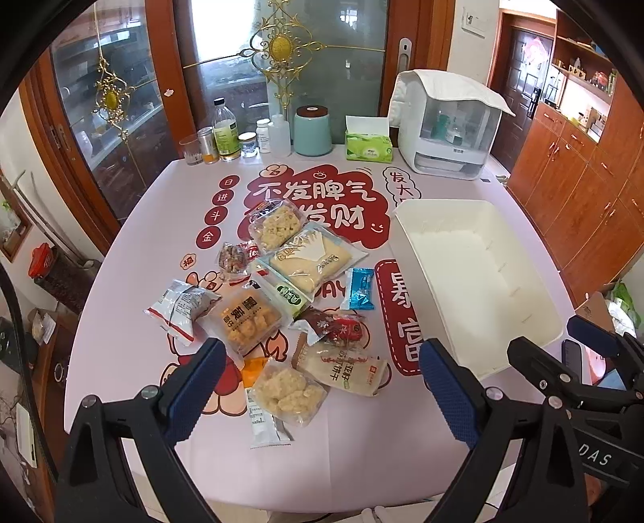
- What is the depth value of the puffed-rice pack seen at (288, 392)? In millimetres, please. Number only.
= 266
- Is the empty white bin seen at (475, 278) farther from the camera than the spot at (250, 91), or is it the other way around?
= spot at (250, 91)
- depth from camera for the teal canister seen at (313, 131)
In millimetres, please. Number only.
= 577
- Is the white covered appliance seen at (449, 129) nearer the camera than the red pack seen at (336, 327), or is it the reverse?
= red pack
- How far is the blue bar seen at (361, 289) away from the beige biscuit pack seen at (342, 368)? In millimetres, please. Number only.
= 122
- Where along the depth axis is the green tissue box seen at (368, 147), counting from the camera? In millimetres, please. Number only.
= 587
- If I'm looking through this camera, how far away is the beige biscuit pack seen at (342, 368)? In millimetres, please. Number only.
= 305
- distance from the green tissue box seen at (368, 147) to the empty white bin seen at (475, 278)? In millimetres, please. Number only.
= 422
